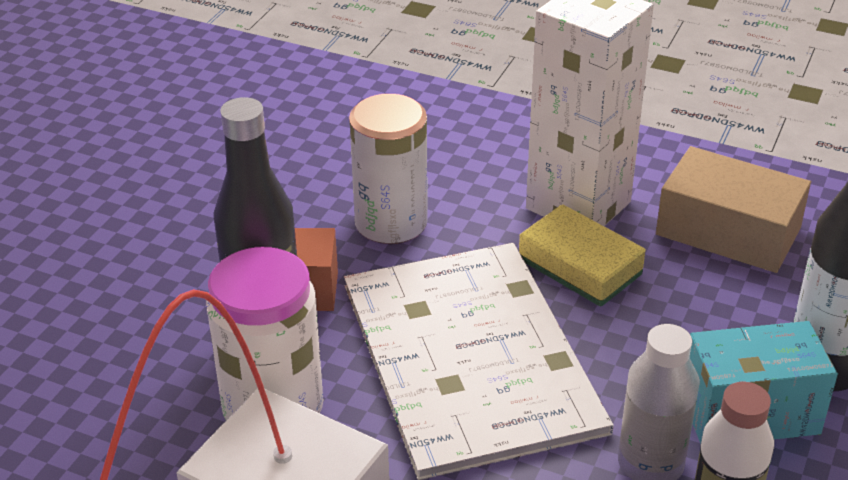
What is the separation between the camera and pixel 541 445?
1000mm

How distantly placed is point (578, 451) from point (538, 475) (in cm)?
3.9

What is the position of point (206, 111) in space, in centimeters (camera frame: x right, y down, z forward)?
(-22.1, -13.1, 135.5)

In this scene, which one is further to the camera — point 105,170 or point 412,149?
point 105,170

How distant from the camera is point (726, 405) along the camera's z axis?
864mm

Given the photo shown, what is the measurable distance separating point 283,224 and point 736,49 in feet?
6.519

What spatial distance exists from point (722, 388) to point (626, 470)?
93 mm

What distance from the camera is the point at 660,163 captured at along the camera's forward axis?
128.1cm

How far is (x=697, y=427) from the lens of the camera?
1008 millimetres

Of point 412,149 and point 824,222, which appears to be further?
point 412,149

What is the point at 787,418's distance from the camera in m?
0.994

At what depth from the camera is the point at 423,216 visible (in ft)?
3.897

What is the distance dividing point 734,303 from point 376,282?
11.96 inches

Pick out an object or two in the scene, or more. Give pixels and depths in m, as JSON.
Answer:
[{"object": "book", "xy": [473, 361], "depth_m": 1.059}, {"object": "box", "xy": [732, 208], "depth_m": 1.140}]

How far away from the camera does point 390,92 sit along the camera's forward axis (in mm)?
1380

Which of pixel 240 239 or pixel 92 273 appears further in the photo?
pixel 92 273

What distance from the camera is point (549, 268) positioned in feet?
3.762

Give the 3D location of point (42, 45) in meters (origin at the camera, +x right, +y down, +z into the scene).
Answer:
(-0.418, -0.213, 1.457)
